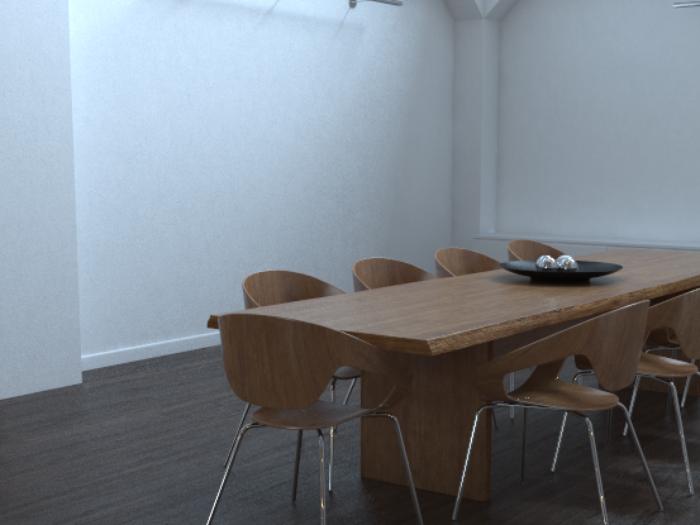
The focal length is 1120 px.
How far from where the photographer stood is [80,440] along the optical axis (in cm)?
530

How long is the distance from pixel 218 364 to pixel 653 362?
322 centimetres

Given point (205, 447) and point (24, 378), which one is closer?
point (205, 447)

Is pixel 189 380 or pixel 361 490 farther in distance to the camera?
pixel 189 380

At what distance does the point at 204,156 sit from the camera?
7.79 m

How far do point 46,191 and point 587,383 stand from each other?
10.9 feet

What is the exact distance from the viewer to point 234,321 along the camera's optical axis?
3685 millimetres

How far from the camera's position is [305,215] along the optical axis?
28.6 feet

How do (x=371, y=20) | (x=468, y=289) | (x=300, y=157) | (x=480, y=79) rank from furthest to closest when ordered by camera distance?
1. (x=480, y=79)
2. (x=371, y=20)
3. (x=300, y=157)
4. (x=468, y=289)

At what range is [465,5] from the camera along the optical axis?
1004cm

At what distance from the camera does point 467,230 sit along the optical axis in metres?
10.3

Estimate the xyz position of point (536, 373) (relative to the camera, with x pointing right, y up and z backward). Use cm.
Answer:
(74, -44, -443)

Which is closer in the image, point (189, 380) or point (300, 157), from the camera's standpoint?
point (189, 380)

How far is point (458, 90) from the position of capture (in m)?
10.3

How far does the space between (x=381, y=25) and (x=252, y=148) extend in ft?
6.22

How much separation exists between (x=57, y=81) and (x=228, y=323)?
3.20 m

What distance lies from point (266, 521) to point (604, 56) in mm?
6731

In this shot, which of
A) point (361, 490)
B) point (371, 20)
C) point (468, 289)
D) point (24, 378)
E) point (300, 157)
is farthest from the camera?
point (371, 20)

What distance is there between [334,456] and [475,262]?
1759 millimetres

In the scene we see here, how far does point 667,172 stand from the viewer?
31.0ft

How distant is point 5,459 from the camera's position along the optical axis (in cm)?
497

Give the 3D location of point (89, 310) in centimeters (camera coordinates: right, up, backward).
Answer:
(-162, -30, -705)

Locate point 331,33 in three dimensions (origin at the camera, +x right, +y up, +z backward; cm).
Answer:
(-14, 177, -883)
